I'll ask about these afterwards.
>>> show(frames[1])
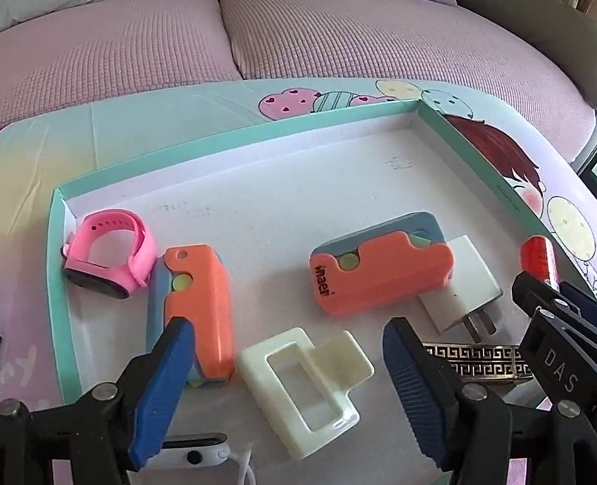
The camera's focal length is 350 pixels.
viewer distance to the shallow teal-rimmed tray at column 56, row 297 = 0.14 m
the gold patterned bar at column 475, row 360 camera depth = 0.15 m
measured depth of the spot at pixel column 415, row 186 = 0.24 m
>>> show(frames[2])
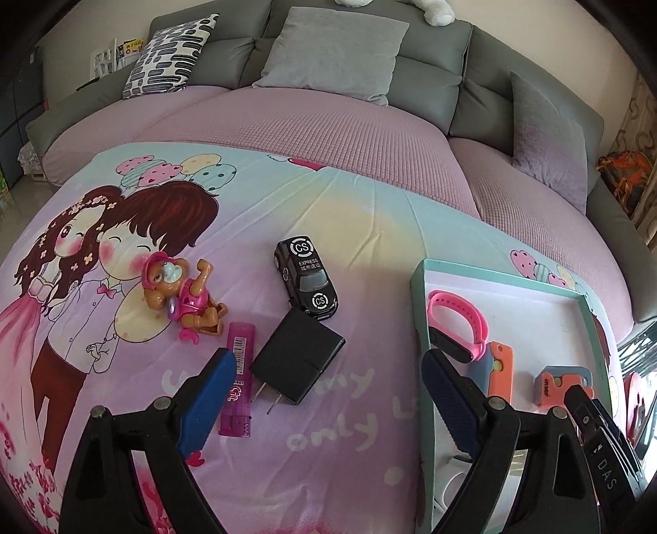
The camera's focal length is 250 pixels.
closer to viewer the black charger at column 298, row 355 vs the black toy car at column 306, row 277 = the black charger
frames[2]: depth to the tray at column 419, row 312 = 0.18 m
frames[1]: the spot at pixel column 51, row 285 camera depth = 0.14 m
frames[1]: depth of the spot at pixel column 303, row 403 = 0.13 m
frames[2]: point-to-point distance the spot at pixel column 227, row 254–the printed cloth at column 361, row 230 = 0.13 m
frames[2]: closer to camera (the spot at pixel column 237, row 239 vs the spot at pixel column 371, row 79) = the spot at pixel column 237, row 239
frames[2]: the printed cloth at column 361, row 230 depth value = 0.25 m
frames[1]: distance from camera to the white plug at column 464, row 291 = 0.16 m
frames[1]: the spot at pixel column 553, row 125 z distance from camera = 0.52 m
